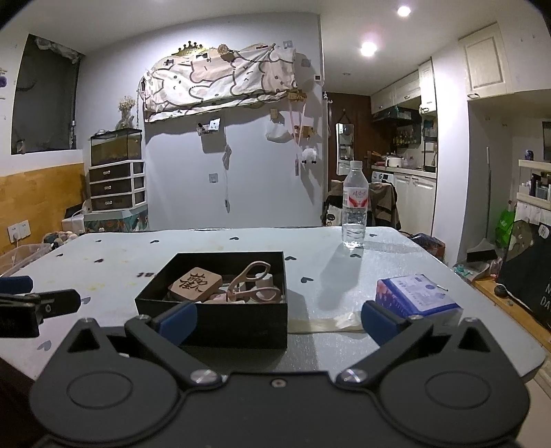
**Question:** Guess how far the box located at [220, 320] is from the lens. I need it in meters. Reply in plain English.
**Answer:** Seen from the camera, the box located at [220, 320] lies at a depth of 0.286 m.

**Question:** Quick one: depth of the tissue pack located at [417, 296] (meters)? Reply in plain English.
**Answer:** Seen from the camera, the tissue pack located at [417, 296] lies at a depth of 0.306 m.

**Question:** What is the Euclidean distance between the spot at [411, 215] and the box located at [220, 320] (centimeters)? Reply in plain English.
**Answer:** As the crow flies, the spot at [411, 215] to the box located at [220, 320] is 249.9 cm.

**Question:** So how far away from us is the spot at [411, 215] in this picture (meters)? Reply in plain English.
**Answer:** The z-distance from the camera to the spot at [411, 215] is 2.343 m.

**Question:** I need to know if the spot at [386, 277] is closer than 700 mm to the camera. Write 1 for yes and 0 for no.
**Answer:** 1

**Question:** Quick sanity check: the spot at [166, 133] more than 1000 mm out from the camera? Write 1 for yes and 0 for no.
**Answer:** 1

